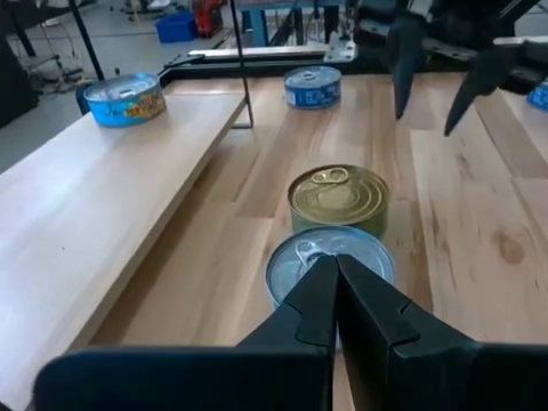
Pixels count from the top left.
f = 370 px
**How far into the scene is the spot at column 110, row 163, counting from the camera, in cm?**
~37.4 cm.

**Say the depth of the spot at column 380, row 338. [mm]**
~62 mm.

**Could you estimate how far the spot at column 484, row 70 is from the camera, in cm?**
~30.7 cm.

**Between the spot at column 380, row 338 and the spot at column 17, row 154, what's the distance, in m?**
~3.178 m.

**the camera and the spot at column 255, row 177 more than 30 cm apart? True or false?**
True.

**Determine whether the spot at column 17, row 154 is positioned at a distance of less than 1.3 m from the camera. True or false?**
False.

